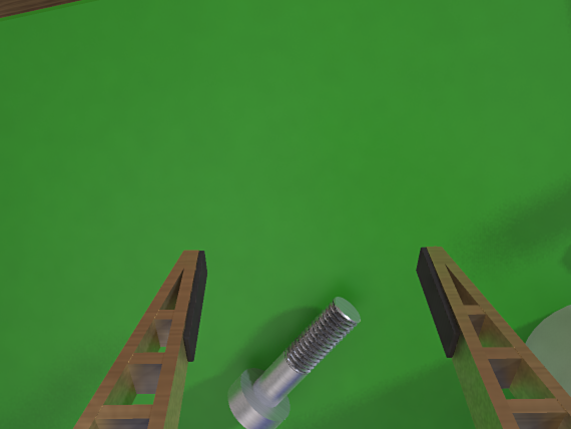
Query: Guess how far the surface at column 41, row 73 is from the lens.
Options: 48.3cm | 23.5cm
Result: 23.5cm
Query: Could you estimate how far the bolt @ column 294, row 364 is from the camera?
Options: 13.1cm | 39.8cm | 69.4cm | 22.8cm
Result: 22.8cm
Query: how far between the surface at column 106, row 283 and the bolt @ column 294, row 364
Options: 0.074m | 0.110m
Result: 0.110m
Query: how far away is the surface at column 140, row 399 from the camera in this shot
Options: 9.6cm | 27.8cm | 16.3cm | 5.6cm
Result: 27.8cm
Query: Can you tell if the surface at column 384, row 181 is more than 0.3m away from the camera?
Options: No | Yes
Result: No
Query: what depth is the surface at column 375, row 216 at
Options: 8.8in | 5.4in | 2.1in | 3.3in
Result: 8.8in
